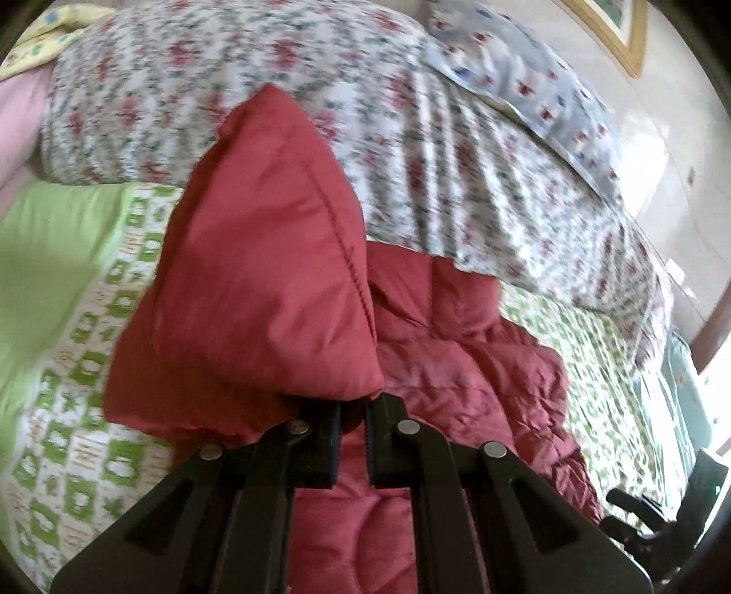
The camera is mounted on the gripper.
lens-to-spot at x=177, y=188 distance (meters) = 0.327
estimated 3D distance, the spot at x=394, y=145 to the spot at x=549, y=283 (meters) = 0.450
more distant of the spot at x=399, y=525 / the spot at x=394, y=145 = spot at x=394, y=145
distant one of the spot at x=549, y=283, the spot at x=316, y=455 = spot at x=549, y=283
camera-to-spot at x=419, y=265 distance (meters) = 0.355
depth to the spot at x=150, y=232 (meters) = 0.318
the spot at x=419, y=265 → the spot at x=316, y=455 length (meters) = 0.315
